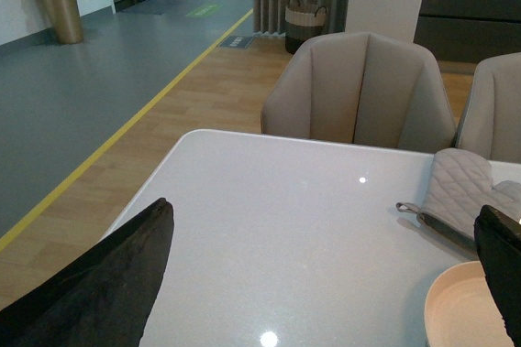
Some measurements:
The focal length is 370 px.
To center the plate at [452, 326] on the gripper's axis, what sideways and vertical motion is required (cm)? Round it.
right 19 and down 34
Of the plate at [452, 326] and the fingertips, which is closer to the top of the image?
the fingertips
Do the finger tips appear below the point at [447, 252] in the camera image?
no
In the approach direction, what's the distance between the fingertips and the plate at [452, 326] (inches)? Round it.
7
